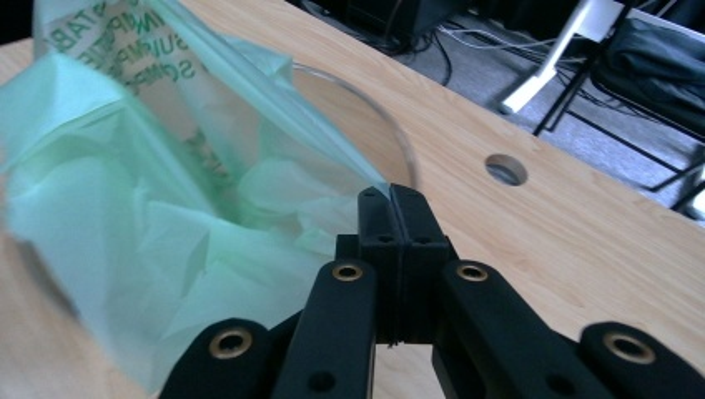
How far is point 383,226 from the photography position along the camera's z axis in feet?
0.29

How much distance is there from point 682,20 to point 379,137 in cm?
176.9

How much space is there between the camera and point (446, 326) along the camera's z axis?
0.241 feet

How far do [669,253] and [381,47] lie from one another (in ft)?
4.98

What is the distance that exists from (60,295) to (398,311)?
0.971ft

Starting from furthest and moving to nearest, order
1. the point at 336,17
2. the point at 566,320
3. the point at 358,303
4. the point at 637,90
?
the point at 336,17 → the point at 637,90 → the point at 566,320 → the point at 358,303

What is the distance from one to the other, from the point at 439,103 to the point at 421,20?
1320mm

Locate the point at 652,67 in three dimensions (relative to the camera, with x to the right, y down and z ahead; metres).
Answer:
(0.743, -0.325, 0.886)

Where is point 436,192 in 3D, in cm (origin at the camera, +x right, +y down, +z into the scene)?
(8.8, -0.7, 37.5)

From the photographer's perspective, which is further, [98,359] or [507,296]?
[98,359]

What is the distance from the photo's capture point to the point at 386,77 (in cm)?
49.6

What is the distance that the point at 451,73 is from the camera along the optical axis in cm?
164.7

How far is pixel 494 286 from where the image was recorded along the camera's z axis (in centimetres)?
6.9

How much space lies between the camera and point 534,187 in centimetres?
39.8

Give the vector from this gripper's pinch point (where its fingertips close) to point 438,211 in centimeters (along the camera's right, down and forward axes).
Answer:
(7.7, 0.7, 24.7)

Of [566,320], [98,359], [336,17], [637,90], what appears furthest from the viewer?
[336,17]

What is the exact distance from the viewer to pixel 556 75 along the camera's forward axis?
174.6cm

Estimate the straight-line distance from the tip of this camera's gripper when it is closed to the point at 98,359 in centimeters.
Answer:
24.5

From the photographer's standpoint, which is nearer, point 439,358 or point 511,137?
point 439,358

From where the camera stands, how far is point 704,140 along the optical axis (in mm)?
880

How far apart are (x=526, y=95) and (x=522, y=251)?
56.45 inches

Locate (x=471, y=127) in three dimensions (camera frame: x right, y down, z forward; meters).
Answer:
(0.149, -0.089, 0.450)

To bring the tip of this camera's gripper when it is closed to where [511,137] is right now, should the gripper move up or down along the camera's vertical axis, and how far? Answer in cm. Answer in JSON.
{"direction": "up", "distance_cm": 8.3}

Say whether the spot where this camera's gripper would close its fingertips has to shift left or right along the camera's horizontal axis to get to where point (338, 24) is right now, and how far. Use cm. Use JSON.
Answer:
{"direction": "left", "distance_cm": 7.2}

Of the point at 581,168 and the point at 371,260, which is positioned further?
the point at 581,168

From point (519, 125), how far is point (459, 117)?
1165mm

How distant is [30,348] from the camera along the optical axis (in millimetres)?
243
